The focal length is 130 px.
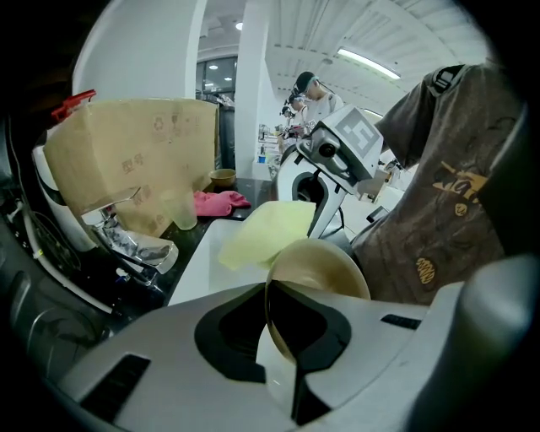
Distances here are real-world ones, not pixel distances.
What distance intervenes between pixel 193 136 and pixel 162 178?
195 mm

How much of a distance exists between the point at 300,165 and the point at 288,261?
11.0 centimetres

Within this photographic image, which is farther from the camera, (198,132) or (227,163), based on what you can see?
(227,163)

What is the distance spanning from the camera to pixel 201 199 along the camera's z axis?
385 mm

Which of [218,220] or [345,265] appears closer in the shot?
[345,265]

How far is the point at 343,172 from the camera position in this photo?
0.472ft

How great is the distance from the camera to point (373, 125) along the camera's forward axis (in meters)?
0.12

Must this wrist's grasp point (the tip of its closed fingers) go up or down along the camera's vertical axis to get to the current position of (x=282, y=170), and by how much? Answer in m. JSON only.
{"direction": "up", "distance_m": 0.104}

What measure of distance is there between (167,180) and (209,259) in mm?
250

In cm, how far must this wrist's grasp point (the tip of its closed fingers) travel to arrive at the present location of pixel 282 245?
2.7

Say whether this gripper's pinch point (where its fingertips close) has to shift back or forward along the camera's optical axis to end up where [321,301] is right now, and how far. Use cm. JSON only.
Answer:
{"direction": "back", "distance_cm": 4.7}

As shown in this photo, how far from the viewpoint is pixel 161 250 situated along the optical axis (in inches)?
4.89

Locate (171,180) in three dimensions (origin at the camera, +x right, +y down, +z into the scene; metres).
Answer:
(-0.286, -0.104, 0.310)

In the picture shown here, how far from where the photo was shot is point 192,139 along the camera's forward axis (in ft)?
1.17

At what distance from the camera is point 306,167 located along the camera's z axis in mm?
143

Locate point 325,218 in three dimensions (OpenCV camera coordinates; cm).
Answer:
(6.4, 0.3, 14.2)

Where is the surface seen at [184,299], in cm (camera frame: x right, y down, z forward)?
(-16.0, 15.8, 18.6)

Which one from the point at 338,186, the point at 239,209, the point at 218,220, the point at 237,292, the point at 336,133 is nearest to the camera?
the point at 237,292

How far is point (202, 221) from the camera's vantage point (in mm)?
337

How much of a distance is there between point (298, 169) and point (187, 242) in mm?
294

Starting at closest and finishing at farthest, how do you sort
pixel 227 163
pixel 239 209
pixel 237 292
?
pixel 237 292 → pixel 239 209 → pixel 227 163

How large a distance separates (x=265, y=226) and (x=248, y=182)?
479 mm

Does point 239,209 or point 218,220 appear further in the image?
point 239,209

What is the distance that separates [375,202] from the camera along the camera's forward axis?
2.16 meters

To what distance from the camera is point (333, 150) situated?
12.4cm

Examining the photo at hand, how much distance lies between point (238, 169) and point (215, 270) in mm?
1402

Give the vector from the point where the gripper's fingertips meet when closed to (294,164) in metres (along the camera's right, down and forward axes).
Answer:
(0.019, -0.112, 0.029)
